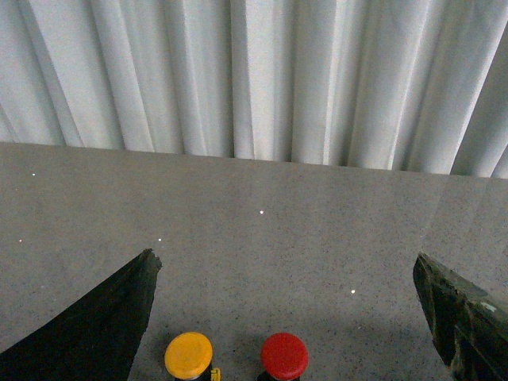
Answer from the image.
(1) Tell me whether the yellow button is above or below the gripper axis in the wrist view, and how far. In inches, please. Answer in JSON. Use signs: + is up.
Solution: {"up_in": -6.5}
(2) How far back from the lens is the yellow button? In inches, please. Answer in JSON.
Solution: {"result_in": 9.8}
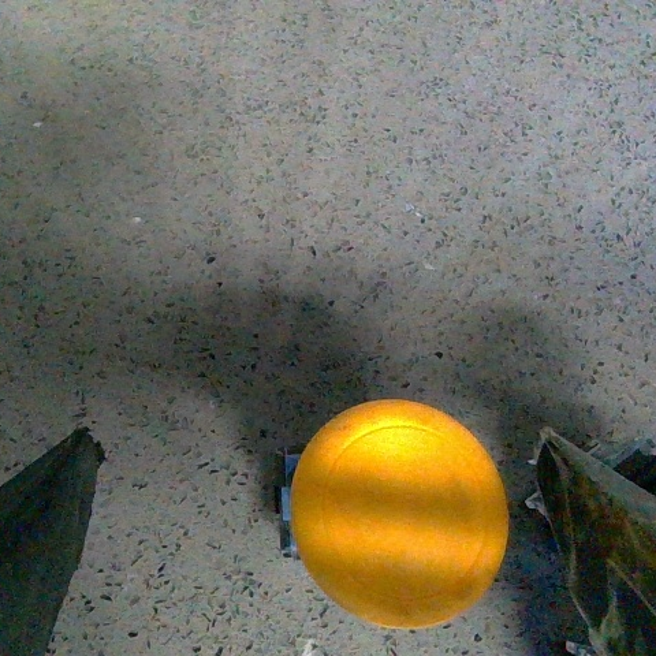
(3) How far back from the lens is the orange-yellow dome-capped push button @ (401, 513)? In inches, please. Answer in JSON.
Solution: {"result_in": 3.3}
